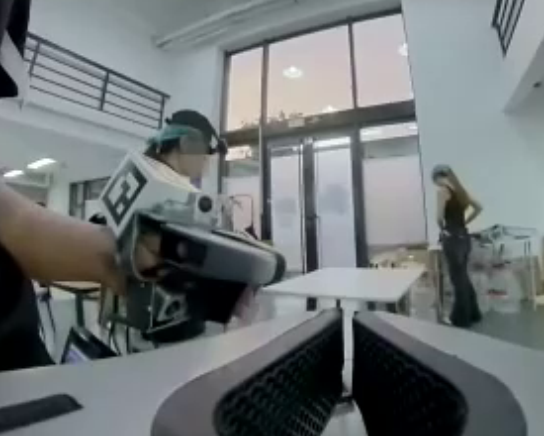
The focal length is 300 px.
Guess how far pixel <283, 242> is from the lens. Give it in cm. 480.5 cm
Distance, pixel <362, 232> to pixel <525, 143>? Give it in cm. 251.9 cm
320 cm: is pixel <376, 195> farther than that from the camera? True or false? true
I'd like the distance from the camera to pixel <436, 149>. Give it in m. 3.411 m
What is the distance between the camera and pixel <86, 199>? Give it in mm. 7571 mm
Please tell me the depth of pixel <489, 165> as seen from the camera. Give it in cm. 306.3 cm
